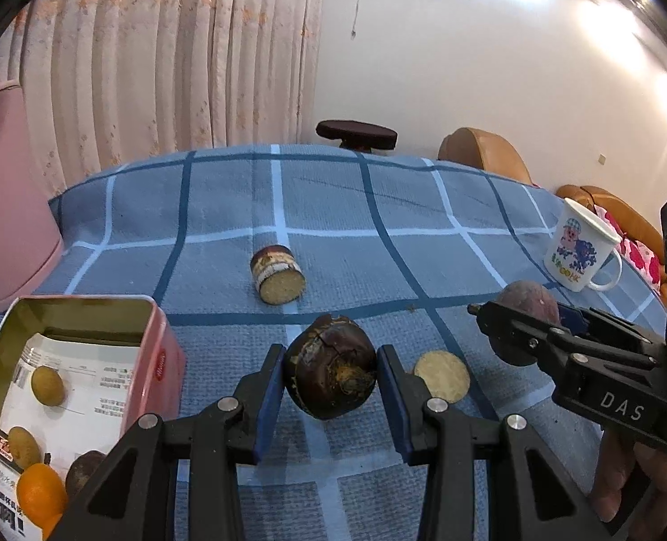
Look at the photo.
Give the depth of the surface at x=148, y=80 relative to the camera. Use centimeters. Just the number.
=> 68.8
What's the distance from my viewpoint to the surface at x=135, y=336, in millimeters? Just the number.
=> 142
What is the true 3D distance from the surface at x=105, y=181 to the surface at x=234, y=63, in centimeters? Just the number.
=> 132.4
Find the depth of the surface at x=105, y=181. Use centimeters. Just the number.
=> 23.5
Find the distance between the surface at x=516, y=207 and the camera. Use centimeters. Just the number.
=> 35.1
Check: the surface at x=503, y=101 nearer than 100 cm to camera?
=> No.
